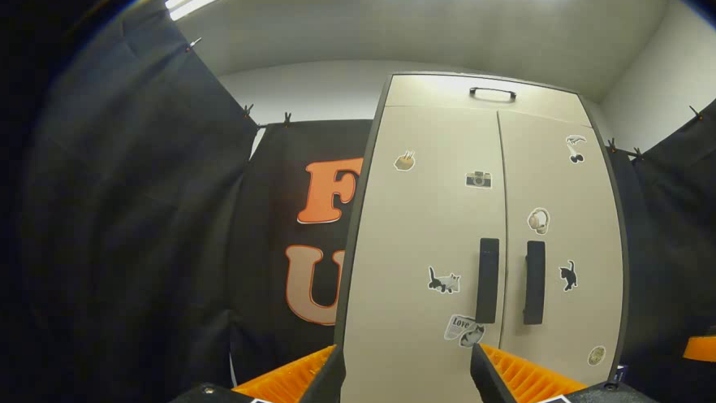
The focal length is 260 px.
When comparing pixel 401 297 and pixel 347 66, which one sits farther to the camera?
pixel 347 66

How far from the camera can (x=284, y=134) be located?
1.242 meters

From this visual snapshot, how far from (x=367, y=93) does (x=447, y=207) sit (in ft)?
4.387

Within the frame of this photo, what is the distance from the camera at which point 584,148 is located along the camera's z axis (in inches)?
15.38

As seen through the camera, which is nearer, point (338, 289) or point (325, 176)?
point (338, 289)

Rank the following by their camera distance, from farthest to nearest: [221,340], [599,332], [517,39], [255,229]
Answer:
[517,39] → [255,229] → [221,340] → [599,332]

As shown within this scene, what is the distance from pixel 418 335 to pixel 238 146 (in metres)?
1.114

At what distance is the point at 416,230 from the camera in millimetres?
419

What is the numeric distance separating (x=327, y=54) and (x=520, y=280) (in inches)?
83.78

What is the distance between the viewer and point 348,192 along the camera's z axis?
102.8cm

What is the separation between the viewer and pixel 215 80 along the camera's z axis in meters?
0.839

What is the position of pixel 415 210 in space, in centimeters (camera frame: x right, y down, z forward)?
(9.8, 1.6, 43.7)

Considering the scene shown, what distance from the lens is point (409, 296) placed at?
14.72 inches

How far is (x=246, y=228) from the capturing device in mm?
993

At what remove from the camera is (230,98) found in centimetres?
98.8

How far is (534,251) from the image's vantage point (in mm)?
309

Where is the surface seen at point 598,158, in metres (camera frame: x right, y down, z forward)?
(0.497, -0.124, 0.367)

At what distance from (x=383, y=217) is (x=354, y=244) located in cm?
7.3

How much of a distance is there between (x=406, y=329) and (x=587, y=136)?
23.72 inches

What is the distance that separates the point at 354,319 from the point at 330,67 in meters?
1.822

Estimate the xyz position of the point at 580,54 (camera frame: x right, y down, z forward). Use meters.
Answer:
(1.567, -1.375, 1.116)

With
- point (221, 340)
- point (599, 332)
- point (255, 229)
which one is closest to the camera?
point (599, 332)

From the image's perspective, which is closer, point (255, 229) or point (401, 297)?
point (401, 297)
